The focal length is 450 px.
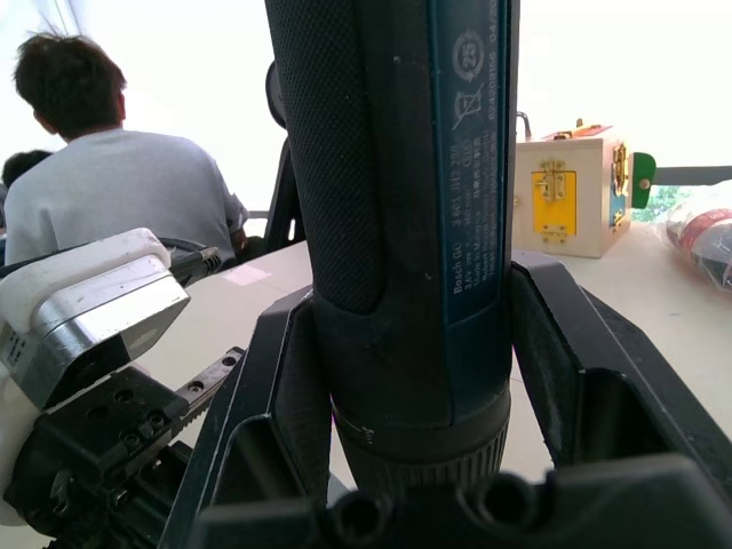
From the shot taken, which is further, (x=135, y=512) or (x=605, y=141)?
(x=605, y=141)

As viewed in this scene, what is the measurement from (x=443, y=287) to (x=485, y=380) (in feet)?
0.082

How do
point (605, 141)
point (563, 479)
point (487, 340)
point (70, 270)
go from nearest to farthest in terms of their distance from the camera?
point (563, 479), point (487, 340), point (70, 270), point (605, 141)

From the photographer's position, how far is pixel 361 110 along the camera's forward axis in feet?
0.206

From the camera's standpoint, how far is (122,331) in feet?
0.369

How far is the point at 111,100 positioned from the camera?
3.158 feet

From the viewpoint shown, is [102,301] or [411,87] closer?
[411,87]

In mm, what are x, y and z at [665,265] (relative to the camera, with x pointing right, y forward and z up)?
(314, 466, 6)

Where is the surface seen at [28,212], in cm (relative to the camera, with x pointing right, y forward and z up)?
(-67.3, 87.9, 11.8)

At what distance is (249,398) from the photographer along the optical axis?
6.5cm

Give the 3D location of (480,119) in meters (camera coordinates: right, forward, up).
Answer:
(0.017, 0.065, 0.022)

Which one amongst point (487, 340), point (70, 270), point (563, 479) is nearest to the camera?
point (563, 479)

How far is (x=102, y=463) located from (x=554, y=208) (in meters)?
0.501

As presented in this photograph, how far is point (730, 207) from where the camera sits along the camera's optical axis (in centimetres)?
39.8

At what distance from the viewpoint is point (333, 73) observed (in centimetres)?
6.3

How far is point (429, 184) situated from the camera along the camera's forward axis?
2.56 inches

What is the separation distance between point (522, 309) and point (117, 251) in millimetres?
108

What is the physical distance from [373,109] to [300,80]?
1.3 centimetres

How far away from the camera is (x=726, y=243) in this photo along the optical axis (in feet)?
1.228

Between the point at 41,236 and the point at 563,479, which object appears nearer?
the point at 563,479

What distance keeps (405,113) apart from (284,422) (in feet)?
0.155

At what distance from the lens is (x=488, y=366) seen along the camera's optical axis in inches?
3.31

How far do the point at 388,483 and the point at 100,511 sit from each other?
0.349 feet
